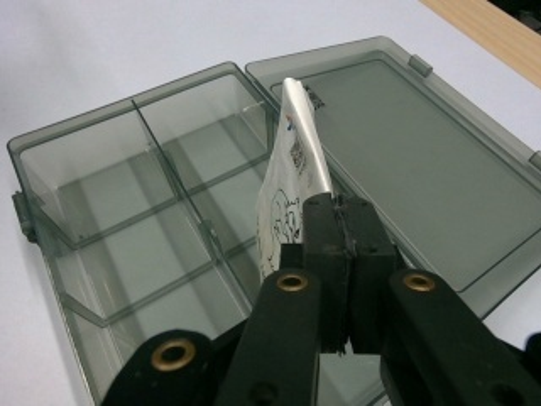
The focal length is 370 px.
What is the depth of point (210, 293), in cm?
18.8
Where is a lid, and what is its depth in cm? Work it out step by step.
Position in the image: (482, 207)
Edge pixels: (311, 50), (538, 265)
Size in the image = √((538 - 311)² + (265 - 50)²) = 313 px
Physical size ≈ 20.3 cm
Depth = focal length · physical size / size in the image = 370 · 20.3 / 313 = 24.0 cm
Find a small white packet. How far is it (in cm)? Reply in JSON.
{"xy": [298, 180], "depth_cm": 11.8}
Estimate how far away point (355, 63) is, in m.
0.282
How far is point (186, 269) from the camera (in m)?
0.195
